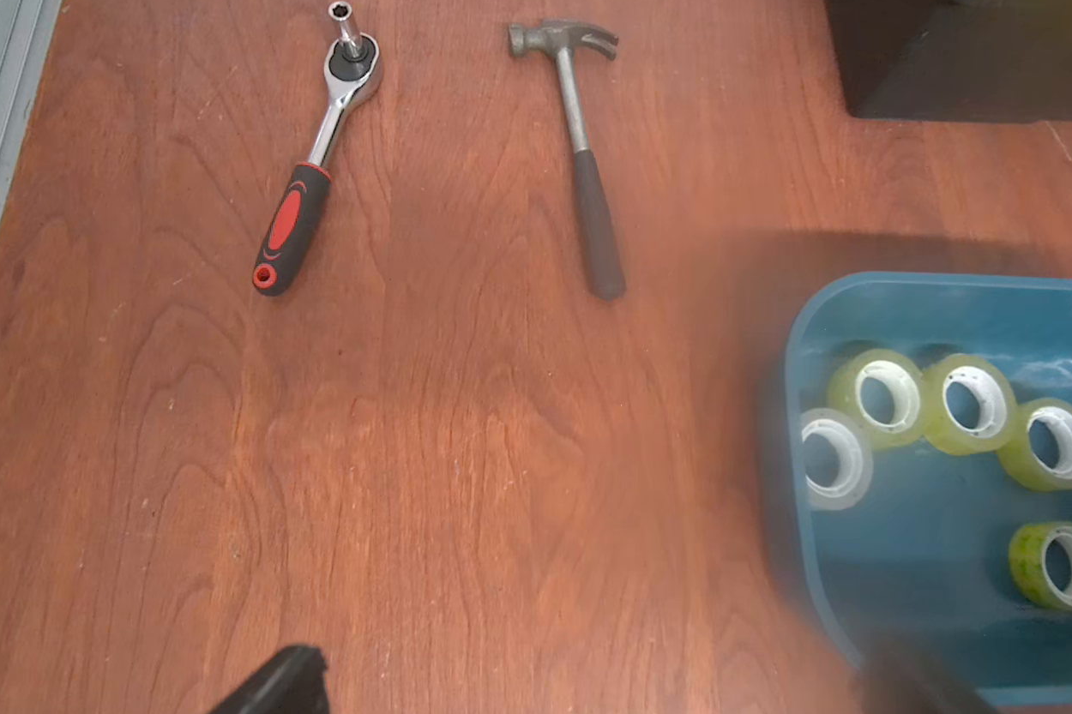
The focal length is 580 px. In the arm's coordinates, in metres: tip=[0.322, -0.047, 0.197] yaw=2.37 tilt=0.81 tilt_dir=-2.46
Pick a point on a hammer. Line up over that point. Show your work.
Hammer: at (573, 96)
Spot straight below the gripper: (553, 586)
Offset right in the image ≈ 0.006 m
Offset up in the image ≈ 0.251 m
Image right, in the arm's axes = (cos(yaw), sin(yaw)) = (cos(2.37), sin(2.37)) = (-0.717, 0.697)
Image up, in the arm's axes = (-sin(yaw), cos(yaw)) = (-0.697, -0.717)
Move = offset right · image right + offset up · image up = 0.006 · (-0.717, 0.697) + 0.251 · (-0.697, -0.717) = (-0.179, -0.176) m
Goal = tip + move = (0.322, -0.047) + (-0.179, -0.176) = (0.143, -0.223) m
Length of the move = √((-0.179)² + (-0.176)²) = 0.251 m
Lined up before the move (within 0.02 m)? 0.251 ≥ 0.02, so no
